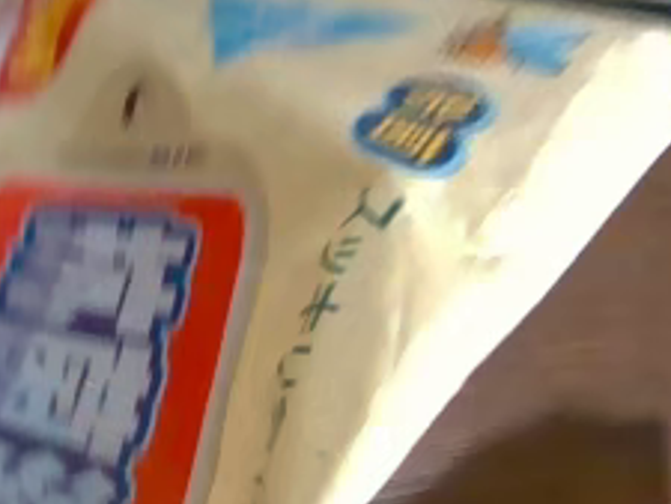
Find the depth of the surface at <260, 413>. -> Approx. 10.9cm.
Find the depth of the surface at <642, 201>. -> Approx. 32.3cm.
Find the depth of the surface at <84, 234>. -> Approx. 12.7cm.
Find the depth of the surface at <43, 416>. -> Approx. 11.7cm.
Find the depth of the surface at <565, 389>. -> Approx. 29.5cm.
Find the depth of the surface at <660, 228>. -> Approx. 32.8cm.
